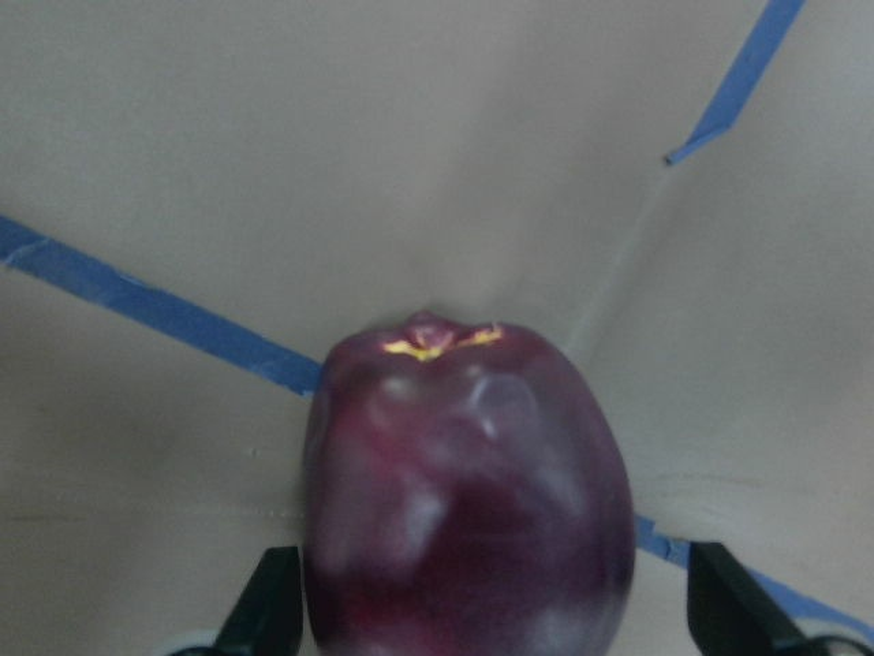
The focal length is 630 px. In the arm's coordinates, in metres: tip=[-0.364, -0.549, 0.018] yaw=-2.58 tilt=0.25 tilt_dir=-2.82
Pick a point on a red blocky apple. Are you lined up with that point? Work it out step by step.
Red blocky apple: at (471, 520)
Going straight down, the gripper lands at: (489, 557)
Gap right in the image ≈ -0.007 m
Gap up in the image ≈ 0.016 m
Image right, in the arm's axes = (cos(yaw), sin(yaw)) = (cos(-2.58), sin(-2.58)) = (-0.846, -0.533)
Image up, in the arm's axes = (-sin(yaw), cos(yaw)) = (0.533, -0.846)
Move = gap right × image right + gap up × image up = -0.007 × (-0.846, -0.533) + 0.016 × (0.533, -0.846) = (0.014, -0.010) m
New position = tip + move = (-0.364, -0.549) + (0.014, -0.010) = (-0.350, -0.559) m
Length of the move = √(0.014² + (-0.010)²) = 0.017 m
Lined up (within 0.02 m)? 0.017 < 0.02, so yes
